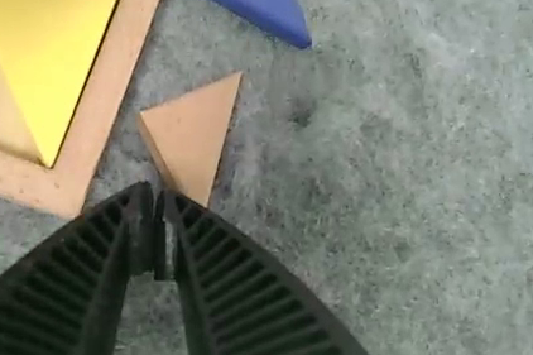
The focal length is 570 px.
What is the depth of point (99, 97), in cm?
15.0
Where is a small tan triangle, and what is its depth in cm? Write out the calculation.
Location: (183, 130)
Edges: (139, 116), (224, 139)
Size in the image = sqrt((224 - 139)^2 + (139 - 116)^2) = 88 px
Actual size: about 2.5 cm
Distance = focal length * actual size / size in the image = 570 * 2.5 / 88 = 16.2 cm
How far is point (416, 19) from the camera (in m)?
0.20
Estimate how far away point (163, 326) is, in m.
0.15
